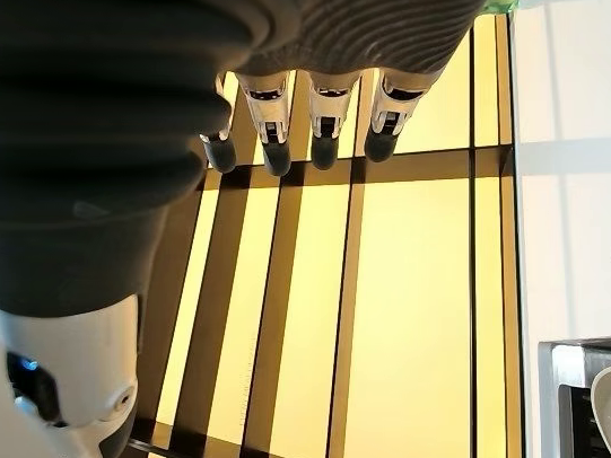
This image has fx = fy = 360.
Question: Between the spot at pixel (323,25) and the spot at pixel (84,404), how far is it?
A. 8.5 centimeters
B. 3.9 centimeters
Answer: A.

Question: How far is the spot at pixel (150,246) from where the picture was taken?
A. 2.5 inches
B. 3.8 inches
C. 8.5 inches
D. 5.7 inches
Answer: A.

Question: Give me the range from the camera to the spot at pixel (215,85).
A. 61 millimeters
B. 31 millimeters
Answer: A.

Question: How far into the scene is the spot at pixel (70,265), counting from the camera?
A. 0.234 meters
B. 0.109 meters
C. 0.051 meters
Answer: C.

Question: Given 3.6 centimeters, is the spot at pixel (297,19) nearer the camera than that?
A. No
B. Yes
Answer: A.

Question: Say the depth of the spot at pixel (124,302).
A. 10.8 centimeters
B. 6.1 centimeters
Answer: B.

